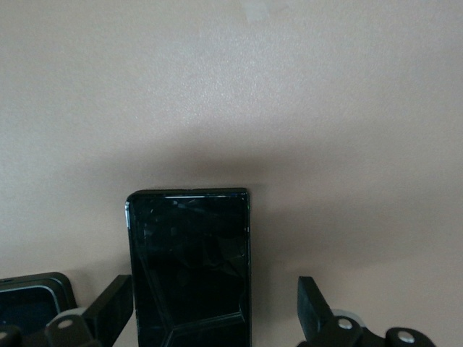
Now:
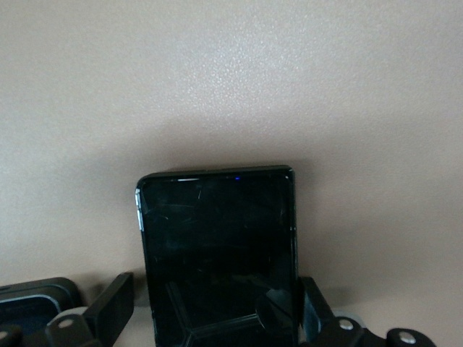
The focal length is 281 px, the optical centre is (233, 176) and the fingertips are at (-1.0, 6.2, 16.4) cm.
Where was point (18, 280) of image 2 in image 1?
[20, 273]
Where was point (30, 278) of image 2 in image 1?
[30, 272]
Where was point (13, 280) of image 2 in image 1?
[16, 273]
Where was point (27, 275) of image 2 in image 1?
[28, 270]
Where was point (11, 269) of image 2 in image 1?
[15, 264]
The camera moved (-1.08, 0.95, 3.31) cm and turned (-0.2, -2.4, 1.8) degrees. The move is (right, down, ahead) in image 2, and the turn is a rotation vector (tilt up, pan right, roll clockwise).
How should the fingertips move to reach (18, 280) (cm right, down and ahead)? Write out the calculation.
Same point in image 1: (20, 273)
Lens distortion: small
Corrected for the turn = (20, 273) rotated by (0.2, 2.4, -1.8) degrees = (41, 275)
Shift in x = 41 - 18 = 23 px
Pixels from centre = 41 - 233 = -192 px
Depth = (focal length × move right - pixels from centre × move ahead) / shift = (281 × (-1.08) - (-192) × 3.31) / 23 = (-303.48 - (-635.52)) / 23 = 332.04 / 23 = 14.4 cm
Right of the camera = (x - centre x) × depth / focal length = (18 - 233) × 14.4 / 281 = -11.0 cm
Down from the camera = (y - centre y) × depth / focal length = (280 - 176) × 14.4 / 281 = 5.3 cm
Offset = (right, down, depth) - fingertips = (-11.0, 5.3, 14.4) - (-1.0, 6.2, 16.4) = (-10.0, -0.9, -2.0) cm
Is that point where the fingertips would close? no
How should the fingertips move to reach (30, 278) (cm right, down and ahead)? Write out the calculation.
Same point in image 1: (30, 272)
Lens distortion: small
Corrected for the turn = (30, 272) rotated by (0.2, 2.4, -1.8) degrees = (51, 274)
Shift in x = 51 - 30 = 21 px
Pixels from centre = 51 - 233 = -182 px
Depth = (focal length × move right - pixels from centre × move ahead) / shift = (281 × (-1.08) - (-182) × 3.31) / 21 = (-303.48 - (-602.42)) / 21 = 298.94 / 21 = 14.2 cm
Right of the camera = (x - centre x) × depth / focal length = (30 - 233) × 14.2 / 281 = -10.3 cm
Down from the camera = (y - centre y) × depth / focal length = (278 - 176) × 14.2 / 281 = 5.2 cm
Offset = (right, down, depth) - fingertips = (-10.3, 5.2, 14.2) - (-1.0, 6.2, 16.4) = (-9.3, -1.0, -2.2) cm
Is that point where the fingertips would close? no
